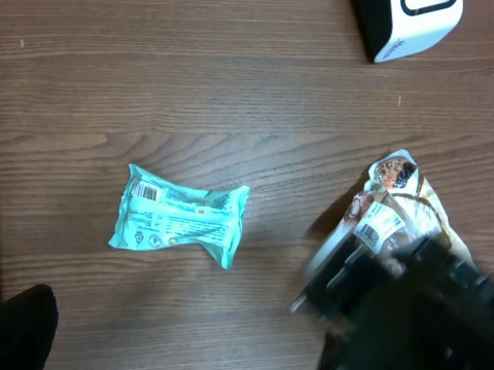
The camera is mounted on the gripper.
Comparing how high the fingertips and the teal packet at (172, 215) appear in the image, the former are lower.
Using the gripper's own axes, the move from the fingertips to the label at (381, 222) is 16.1 centimetres to the right, 11.6 centimetres down and 22.7 centimetres forward.
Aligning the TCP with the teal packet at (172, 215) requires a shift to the left.
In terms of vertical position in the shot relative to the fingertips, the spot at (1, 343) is further down.
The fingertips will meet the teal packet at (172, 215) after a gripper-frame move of 5.4 centimetres to the left, 9.7 centimetres down and 21.0 centimetres forward.
